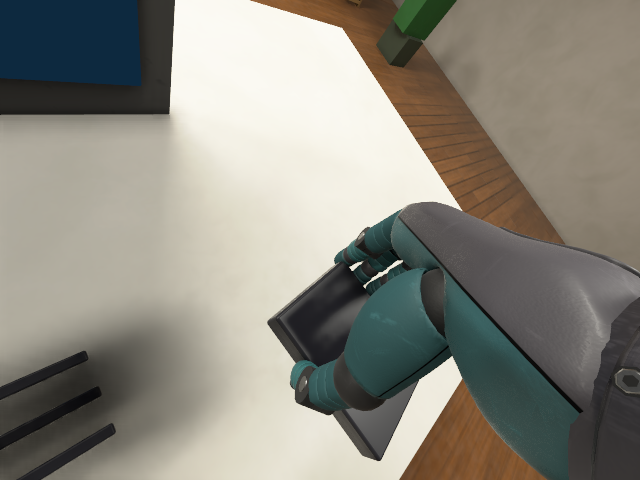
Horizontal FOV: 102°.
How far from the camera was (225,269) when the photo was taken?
1.169ft

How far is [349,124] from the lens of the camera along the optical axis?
657 mm

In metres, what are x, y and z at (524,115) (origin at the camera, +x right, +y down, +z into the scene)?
(2.635, -1.604, 3.344)

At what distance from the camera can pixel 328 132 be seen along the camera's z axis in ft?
1.967

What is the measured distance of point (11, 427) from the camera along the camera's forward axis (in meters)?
0.216

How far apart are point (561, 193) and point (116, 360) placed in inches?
178.61

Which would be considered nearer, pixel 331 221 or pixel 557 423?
pixel 557 423

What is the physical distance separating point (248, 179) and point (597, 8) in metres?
4.385

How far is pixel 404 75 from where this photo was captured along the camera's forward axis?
302.6 centimetres

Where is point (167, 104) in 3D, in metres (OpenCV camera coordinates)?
(-0.231, -0.205, 0.393)

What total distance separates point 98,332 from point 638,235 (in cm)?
468.0

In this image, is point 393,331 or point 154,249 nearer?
point 393,331

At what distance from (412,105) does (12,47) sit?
122.53 inches

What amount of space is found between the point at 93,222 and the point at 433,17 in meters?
3.574

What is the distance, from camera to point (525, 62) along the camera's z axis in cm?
319.1

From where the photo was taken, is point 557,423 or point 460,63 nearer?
point 557,423

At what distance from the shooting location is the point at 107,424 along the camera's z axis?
244 mm

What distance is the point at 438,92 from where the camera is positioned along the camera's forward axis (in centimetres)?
337.7

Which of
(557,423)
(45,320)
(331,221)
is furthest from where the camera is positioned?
(331,221)

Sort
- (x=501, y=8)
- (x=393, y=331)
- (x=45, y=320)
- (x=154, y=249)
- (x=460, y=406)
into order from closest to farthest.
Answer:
(x=393, y=331) → (x=45, y=320) → (x=154, y=249) → (x=460, y=406) → (x=501, y=8)

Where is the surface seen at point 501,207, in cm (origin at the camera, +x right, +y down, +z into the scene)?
(199.8, -35.8, 285.6)

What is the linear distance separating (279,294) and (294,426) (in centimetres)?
16.4

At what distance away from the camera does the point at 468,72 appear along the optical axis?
3638 mm
